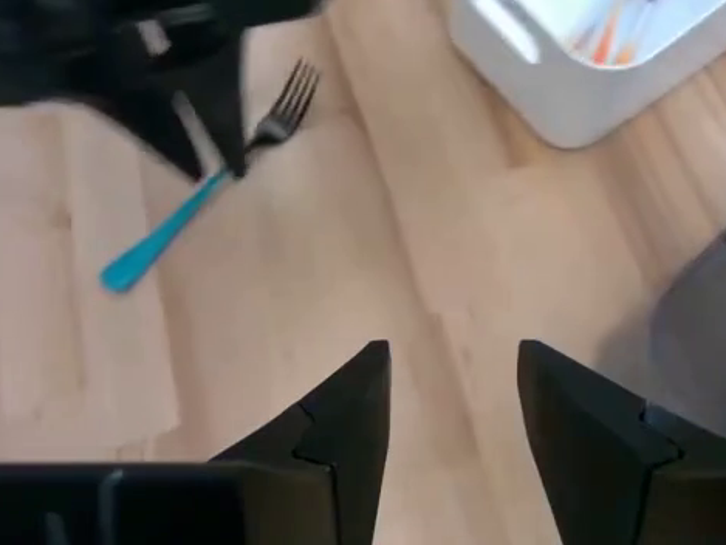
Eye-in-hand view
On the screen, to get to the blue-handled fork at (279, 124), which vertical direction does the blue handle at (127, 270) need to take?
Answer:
Up.
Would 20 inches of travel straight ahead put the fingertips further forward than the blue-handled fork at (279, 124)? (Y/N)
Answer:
Y.
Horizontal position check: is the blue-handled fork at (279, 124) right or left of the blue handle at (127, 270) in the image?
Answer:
Right.
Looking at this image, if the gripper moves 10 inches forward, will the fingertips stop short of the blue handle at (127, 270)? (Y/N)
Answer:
N.
